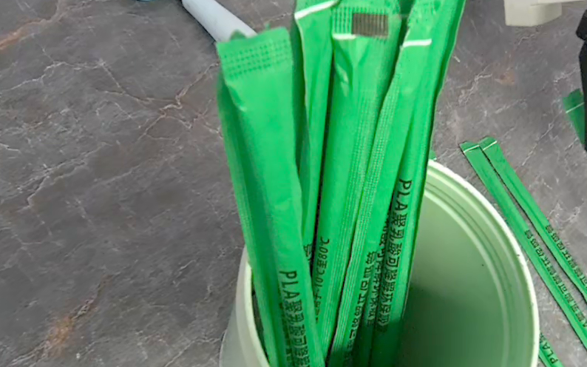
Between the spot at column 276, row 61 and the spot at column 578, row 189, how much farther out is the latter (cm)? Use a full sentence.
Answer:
Along the optical axis, the spot at column 578, row 189 lies beyond the spot at column 276, row 61 by 26.0 centimetres.
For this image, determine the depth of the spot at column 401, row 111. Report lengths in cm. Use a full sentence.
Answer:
The distance from the camera to the spot at column 401, row 111 is 14.1 centimetres.
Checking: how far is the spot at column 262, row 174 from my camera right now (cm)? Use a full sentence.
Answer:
The photo places the spot at column 262, row 174 at a depth of 13.8 centimetres.
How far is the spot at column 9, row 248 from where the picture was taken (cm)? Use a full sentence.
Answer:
The depth at the spot at column 9, row 248 is 29.7 centimetres.
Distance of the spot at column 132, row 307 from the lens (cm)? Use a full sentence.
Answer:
The distance between the lens and the spot at column 132, row 307 is 29.4 centimetres.
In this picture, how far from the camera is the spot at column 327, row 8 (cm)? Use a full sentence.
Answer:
As far as I can tell, the spot at column 327, row 8 is 12.9 centimetres from the camera.
